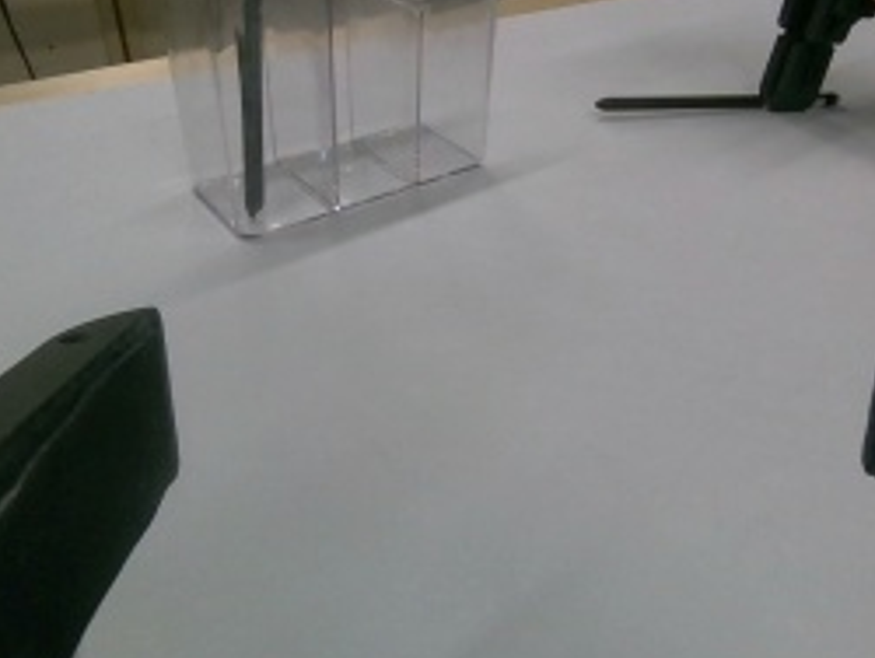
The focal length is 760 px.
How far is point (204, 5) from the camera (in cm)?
25.3
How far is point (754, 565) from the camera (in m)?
0.193
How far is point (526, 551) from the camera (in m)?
0.195
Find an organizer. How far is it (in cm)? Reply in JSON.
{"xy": [327, 50], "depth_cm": 27.9}
